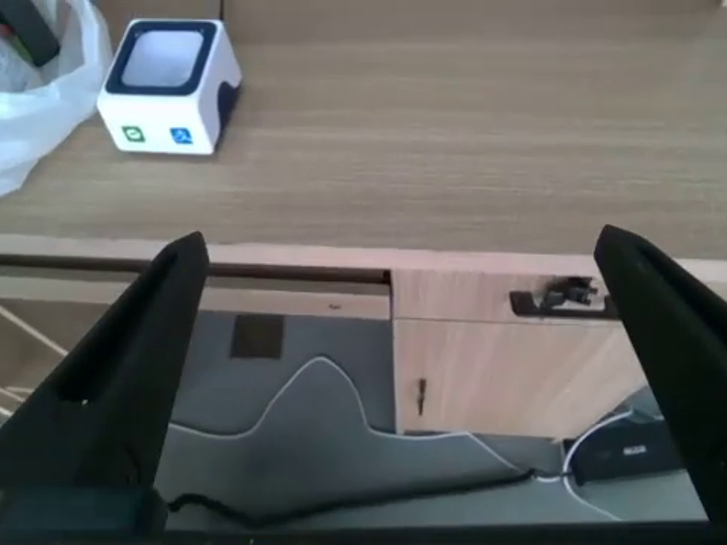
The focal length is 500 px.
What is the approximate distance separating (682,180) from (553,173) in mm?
110

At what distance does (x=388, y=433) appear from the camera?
3.397 ft

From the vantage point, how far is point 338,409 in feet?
3.46

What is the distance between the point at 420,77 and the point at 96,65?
30.7 cm

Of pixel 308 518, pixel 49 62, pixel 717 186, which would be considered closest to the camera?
pixel 717 186

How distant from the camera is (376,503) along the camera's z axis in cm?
98.2

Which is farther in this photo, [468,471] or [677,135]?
[468,471]

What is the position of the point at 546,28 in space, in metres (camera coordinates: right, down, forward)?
(0.202, -0.271, 0.548)

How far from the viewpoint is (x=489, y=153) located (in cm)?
45.3

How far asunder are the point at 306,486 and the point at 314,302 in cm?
62.1

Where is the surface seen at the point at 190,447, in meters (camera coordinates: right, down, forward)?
(-0.363, 0.365, 1.031)

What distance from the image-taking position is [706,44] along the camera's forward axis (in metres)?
0.52

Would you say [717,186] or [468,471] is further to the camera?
[468,471]

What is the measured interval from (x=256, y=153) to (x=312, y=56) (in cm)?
14.9

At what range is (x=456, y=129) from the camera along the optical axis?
47.1 centimetres

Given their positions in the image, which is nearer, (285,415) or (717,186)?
(717,186)

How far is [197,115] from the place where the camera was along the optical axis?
0.43 metres

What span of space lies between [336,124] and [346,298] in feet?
0.58

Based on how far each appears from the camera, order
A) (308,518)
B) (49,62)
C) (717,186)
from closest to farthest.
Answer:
(717,186), (49,62), (308,518)

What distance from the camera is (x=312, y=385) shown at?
42.48 inches

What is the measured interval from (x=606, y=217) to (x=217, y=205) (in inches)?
13.05

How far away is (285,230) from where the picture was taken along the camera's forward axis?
41.7 cm

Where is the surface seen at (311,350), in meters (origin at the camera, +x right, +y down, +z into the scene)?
(-0.118, 0.175, 1.113)
